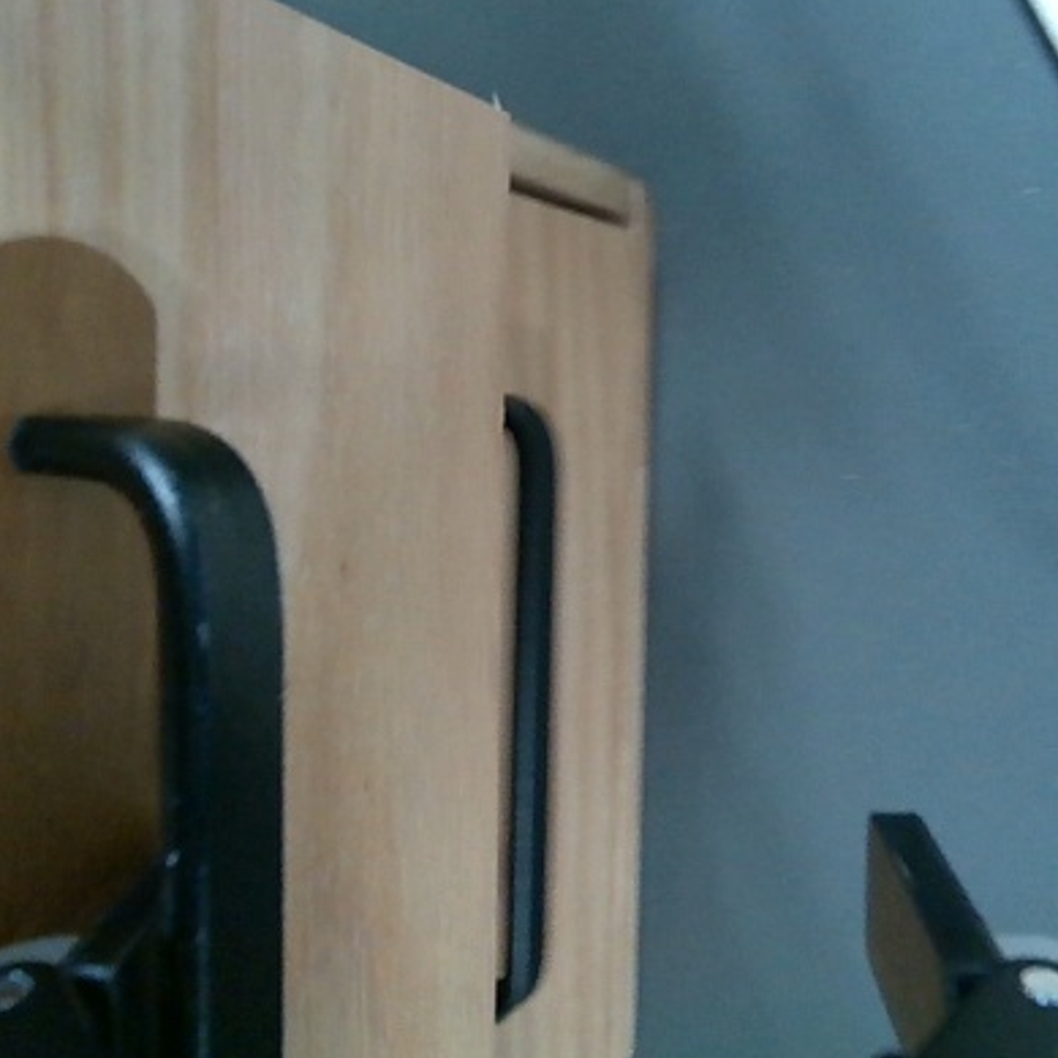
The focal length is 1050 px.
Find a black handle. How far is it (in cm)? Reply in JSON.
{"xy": [537, 463], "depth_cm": 29.9}
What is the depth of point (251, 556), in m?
0.13
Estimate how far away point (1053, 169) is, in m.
0.32
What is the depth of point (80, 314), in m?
0.15
